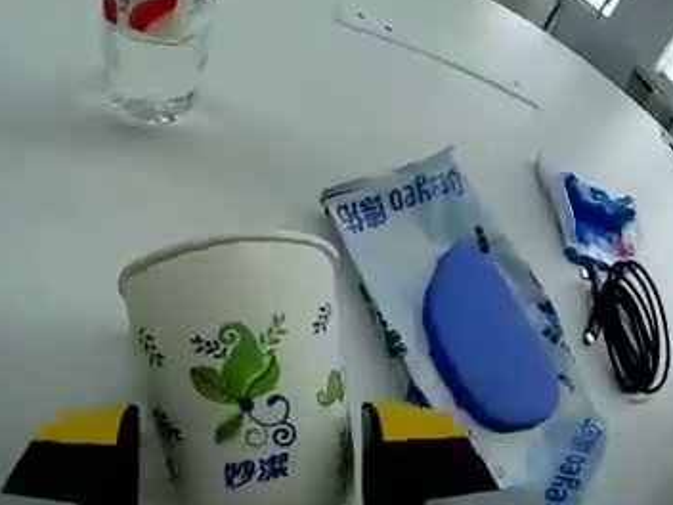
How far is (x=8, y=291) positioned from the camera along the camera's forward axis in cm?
12.6

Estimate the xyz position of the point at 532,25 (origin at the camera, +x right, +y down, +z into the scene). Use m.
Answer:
(0.565, -0.581, 0.876)

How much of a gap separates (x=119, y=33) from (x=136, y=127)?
0.203ft

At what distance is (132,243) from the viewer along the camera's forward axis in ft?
0.532

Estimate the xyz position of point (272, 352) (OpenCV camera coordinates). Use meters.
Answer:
(-0.016, 0.026, 0.100)

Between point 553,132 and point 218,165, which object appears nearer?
point 218,165

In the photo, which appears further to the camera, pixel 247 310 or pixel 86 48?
pixel 86 48

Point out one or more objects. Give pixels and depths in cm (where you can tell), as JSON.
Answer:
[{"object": "flat packet", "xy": [469, 329], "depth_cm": 19.3}, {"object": "small blue wrapper", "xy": [595, 220], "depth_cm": 31.5}, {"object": "coiled black cable", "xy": [629, 326]}, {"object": "paper cup", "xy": [239, 377], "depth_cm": 9.6}]

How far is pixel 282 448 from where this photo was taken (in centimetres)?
9.2

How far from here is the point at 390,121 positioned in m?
0.290

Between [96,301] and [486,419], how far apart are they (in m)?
0.182

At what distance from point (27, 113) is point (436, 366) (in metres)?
0.260

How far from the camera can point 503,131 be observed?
1.190 ft

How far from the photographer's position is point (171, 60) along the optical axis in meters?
0.167

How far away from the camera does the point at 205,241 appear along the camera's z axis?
10.6 centimetres

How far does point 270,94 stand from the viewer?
25.5 centimetres

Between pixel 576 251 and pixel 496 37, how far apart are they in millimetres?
483

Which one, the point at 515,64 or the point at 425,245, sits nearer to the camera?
the point at 425,245
